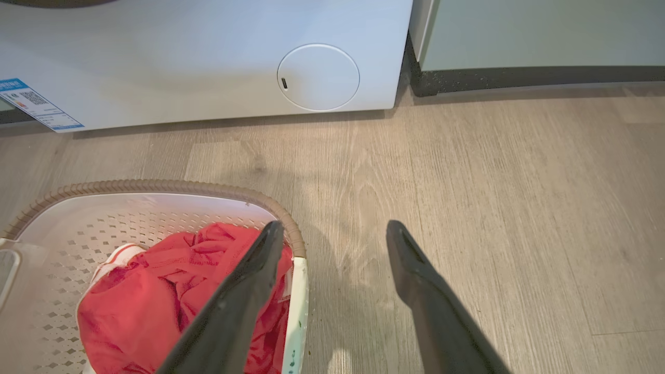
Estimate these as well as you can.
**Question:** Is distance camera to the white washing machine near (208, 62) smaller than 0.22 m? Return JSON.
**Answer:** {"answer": false}

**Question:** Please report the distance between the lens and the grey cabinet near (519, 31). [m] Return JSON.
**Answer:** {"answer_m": 0.295}

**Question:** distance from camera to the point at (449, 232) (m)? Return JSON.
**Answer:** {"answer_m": 0.341}

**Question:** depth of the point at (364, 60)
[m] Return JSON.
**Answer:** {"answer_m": 0.317}

